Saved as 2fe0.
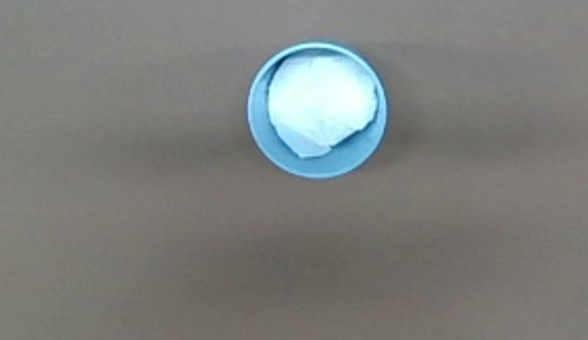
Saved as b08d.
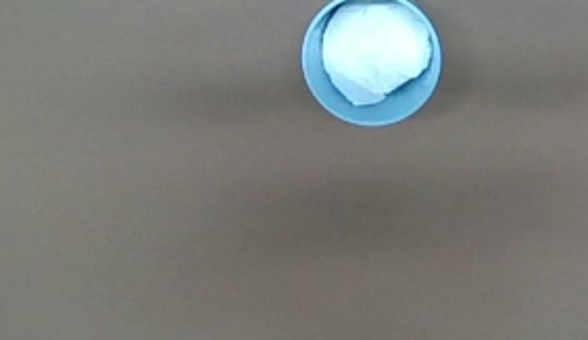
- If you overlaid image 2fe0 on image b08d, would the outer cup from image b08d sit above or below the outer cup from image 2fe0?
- above
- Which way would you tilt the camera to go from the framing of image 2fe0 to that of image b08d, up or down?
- down
